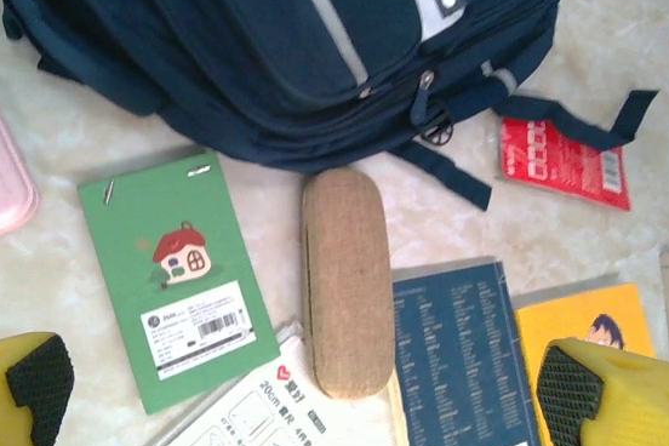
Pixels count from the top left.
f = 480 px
**Question:** Moving a pointer rightward across the image, is the green notebook reached after the zip pulls?
**Answer:** No.

**Question:** Which way should the wrist shift in the image, right or left, to go from hovering above the green notebook to hovering above the zip pulls?
**Answer:** Right.

**Question:** Scanning the photo from top to bottom, do you reach the green notebook after the zip pulls?
**Answer:** Yes.

